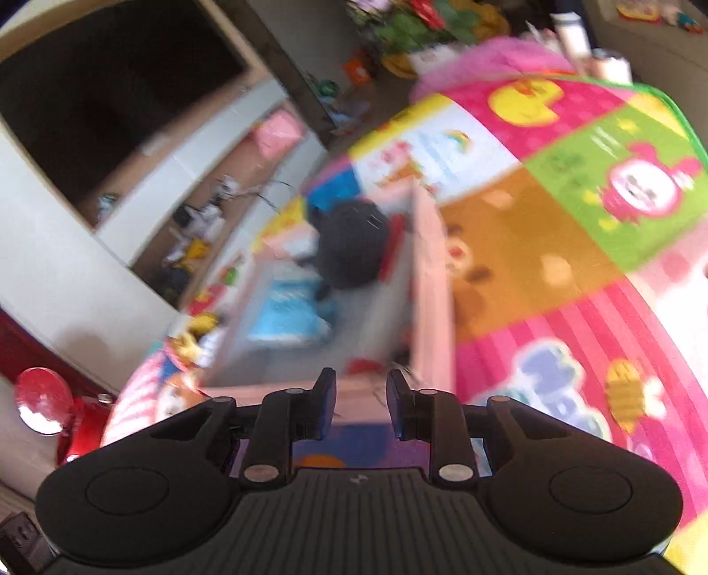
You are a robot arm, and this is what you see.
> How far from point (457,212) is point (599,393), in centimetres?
24.0
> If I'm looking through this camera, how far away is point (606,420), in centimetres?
15.4
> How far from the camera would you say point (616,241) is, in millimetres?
222
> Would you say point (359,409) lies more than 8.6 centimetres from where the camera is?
yep
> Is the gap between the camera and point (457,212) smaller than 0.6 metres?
yep
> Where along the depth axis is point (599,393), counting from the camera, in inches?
6.6
